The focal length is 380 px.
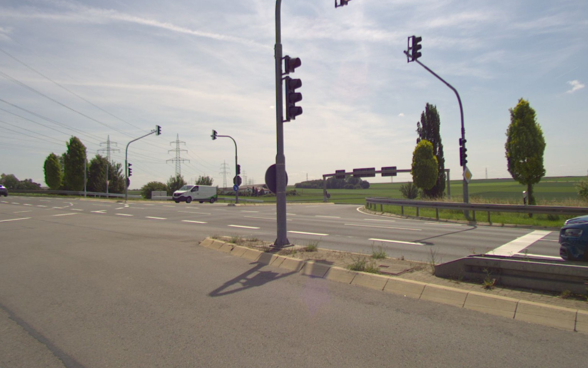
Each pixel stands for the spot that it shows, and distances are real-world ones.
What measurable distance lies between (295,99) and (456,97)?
13118 millimetres

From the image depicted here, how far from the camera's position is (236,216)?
1975cm

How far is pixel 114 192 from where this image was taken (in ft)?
181

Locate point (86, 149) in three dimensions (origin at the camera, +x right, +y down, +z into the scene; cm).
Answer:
(-3383, -547, 6198)

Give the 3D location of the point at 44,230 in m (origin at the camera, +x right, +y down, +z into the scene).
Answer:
(-8.36, 1.51, 12.79)

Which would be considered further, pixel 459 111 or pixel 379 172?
pixel 379 172

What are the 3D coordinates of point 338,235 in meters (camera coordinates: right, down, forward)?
(1.34, 1.51, 11.66)

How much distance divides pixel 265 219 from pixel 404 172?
56.5 m

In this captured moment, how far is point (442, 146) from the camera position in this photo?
140 feet

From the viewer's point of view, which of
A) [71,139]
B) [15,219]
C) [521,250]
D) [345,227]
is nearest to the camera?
[521,250]

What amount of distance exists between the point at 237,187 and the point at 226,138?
444cm

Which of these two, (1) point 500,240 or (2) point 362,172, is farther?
(2) point 362,172

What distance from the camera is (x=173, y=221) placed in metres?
16.4

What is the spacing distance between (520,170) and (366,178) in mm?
56129

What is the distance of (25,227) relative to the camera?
1365cm

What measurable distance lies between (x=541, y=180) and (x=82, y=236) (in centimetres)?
2073

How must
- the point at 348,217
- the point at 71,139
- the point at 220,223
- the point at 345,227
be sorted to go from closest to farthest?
the point at 345,227 < the point at 220,223 < the point at 348,217 < the point at 71,139

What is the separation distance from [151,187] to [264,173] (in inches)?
2977

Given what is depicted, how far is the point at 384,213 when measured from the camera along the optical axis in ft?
74.3

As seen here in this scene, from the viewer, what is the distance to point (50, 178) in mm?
66598

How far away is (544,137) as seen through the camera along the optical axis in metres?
19.7

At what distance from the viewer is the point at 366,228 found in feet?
46.0

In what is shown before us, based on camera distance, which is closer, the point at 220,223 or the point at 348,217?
the point at 220,223
